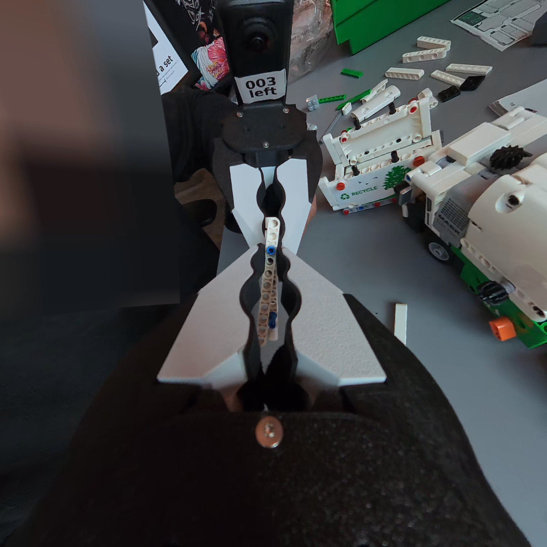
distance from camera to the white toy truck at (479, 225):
5 inches.
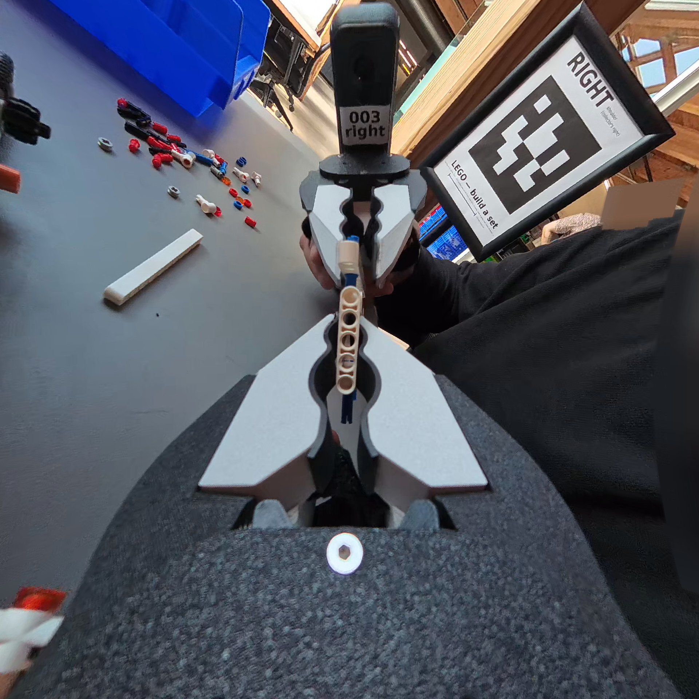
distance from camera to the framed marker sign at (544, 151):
20 inches.
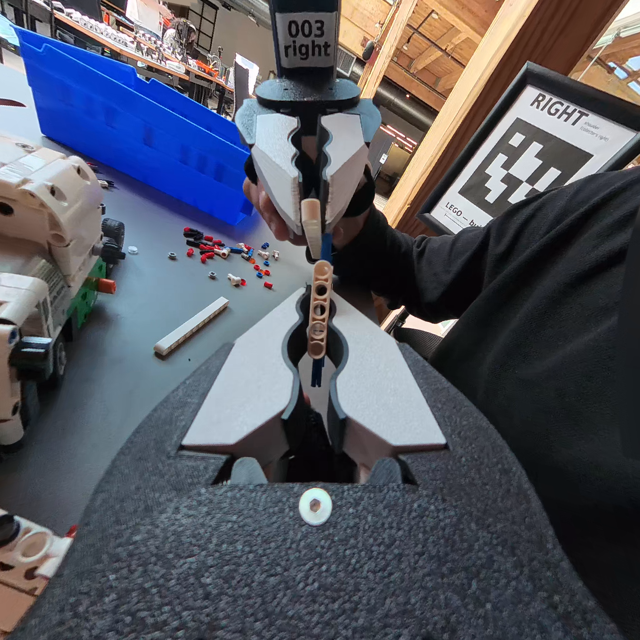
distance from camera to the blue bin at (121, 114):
13 inches.
